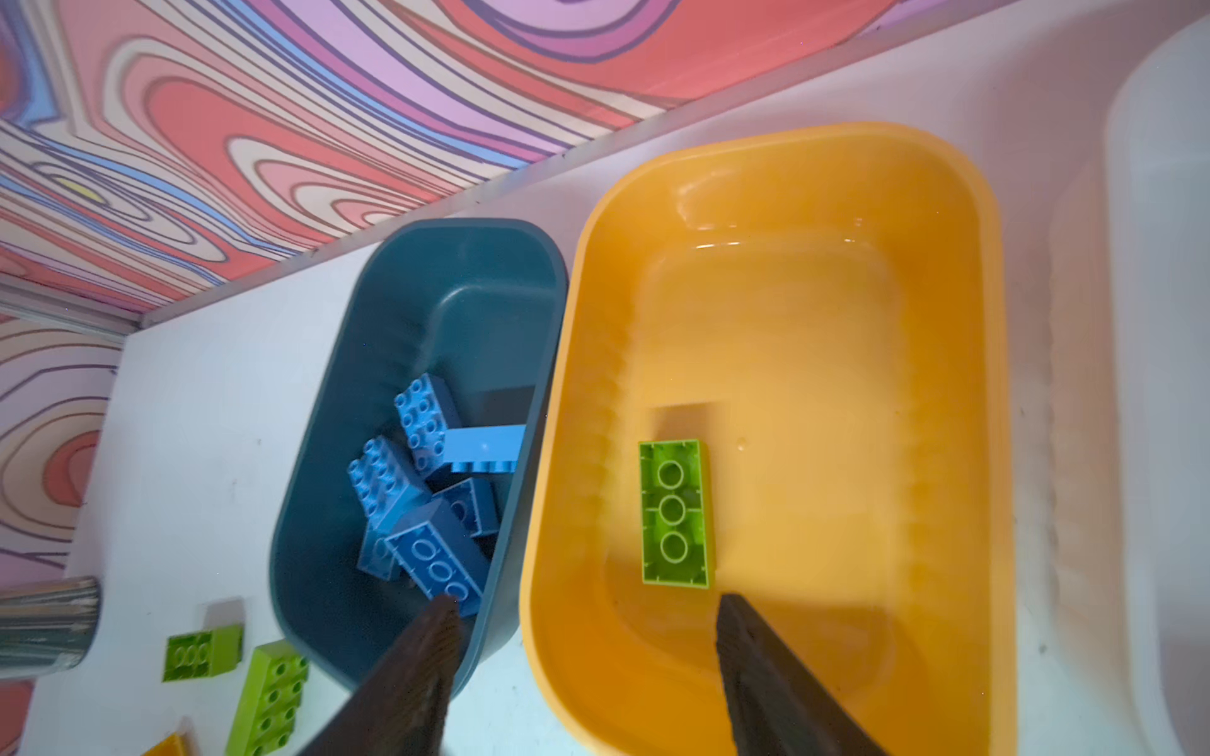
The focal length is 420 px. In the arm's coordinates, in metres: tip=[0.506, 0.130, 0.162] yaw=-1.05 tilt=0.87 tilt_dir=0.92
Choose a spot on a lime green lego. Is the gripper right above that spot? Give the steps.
Lime green lego: at (674, 474)
Spot straight below the gripper: (684, 565)
Gap right in the image ≈ -0.002 m
Gap up in the image ≈ 0.041 m
Image right, in the arm's axes = (cos(yaw), sin(yaw)) = (cos(-1.05), sin(-1.05)) = (0.498, -0.867)
Image up, in the arm's axes = (-sin(yaw), cos(yaw)) = (0.867, 0.498)
Move = gap right × image right + gap up × image up = -0.002 × (0.498, -0.867) + 0.041 × (0.867, 0.498) = (0.035, 0.022) m
Target = tip + move = (0.506, 0.130) + (0.035, 0.022) = (0.541, 0.152) m
Distance to move = √(0.035² + 0.022²) = 0.041 m
Lined up (within 0.02 m)? 0.041 ≥ 0.02, so no
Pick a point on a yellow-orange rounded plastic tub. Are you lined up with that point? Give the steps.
Yellow-orange rounded plastic tub: at (783, 321)
Spot straight below the gripper: (684, 565)
Gap right in the image ≈ 0.060 m
Gap up in the image ≈ 0.114 m
Image right, in the arm's axes = (cos(yaw), sin(yaw)) = (cos(-1.05), sin(-1.05)) = (0.498, -0.867)
Image up, in the arm's axes = (-sin(yaw), cos(yaw)) = (0.867, 0.498)
Move = gap right × image right + gap up × image up = 0.060 × (0.498, -0.867) + 0.114 × (0.867, 0.498) = (0.129, 0.005) m
Target = tip + move = (0.506, 0.130) + (0.129, 0.005) = (0.635, 0.135) m
Distance to move = √(0.129² + 0.005²) = 0.129 m
Lined up (within 0.02 m)? 0.129 ≥ 0.02, so no
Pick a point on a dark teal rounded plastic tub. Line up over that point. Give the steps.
Dark teal rounded plastic tub: at (460, 292)
Spot straight below the gripper: (684, 565)
Gap right in the image ≈ -0.159 m
Gap up in the image ≈ 0.178 m
Image right, in the arm's axes = (cos(yaw), sin(yaw)) = (cos(-1.05), sin(-1.05)) = (0.498, -0.867)
Image up, in the arm's axes = (-sin(yaw), cos(yaw)) = (0.867, 0.498)
Move = gap right × image right + gap up × image up = -0.159 × (0.498, -0.867) + 0.178 × (0.867, 0.498) = (0.075, 0.226) m
Target = tip + move = (0.506, 0.130) + (0.075, 0.226) = (0.581, 0.356) m
Distance to move = √(0.075² + 0.226²) = 0.238 m
Lined up to begin with (within 0.02 m)? 0.238 ≥ 0.02, so no
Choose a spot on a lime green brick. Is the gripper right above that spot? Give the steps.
Lime green brick: at (203, 654)
Spot straight below the gripper: (684, 565)
Gap right in the image ≈ -0.388 m
Gap up in the image ≈ -0.073 m
Image right, in the arm's axes = (cos(yaw), sin(yaw)) = (cos(-1.05), sin(-1.05)) = (0.498, -0.867)
Image up, in the arm's axes = (-sin(yaw), cos(yaw)) = (0.867, 0.498)
Move = gap right × image right + gap up × image up = -0.388 × (0.498, -0.867) + (-0.073) × (0.867, 0.498) = (-0.257, 0.300) m
Target = tip + move = (0.506, 0.130) + (-0.257, 0.300) = (0.249, 0.430) m
Distance to move = √((-0.257)² + 0.300²) = 0.395 m
Lined up (within 0.02 m)? 0.395 ≥ 0.02, so no
